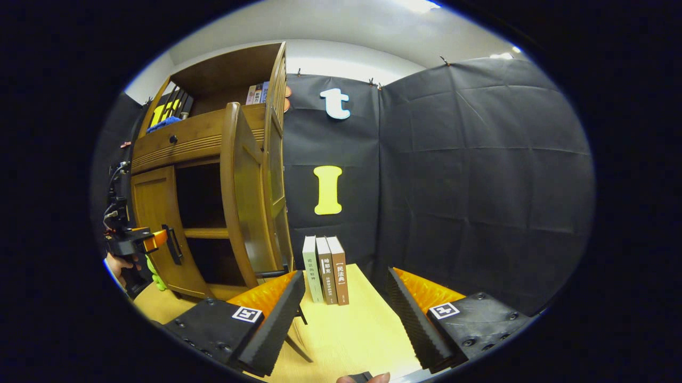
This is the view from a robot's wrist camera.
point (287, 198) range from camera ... 93.6 centimeters
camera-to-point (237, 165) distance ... 13.2 centimeters
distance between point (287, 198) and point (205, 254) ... 62.3 centimeters
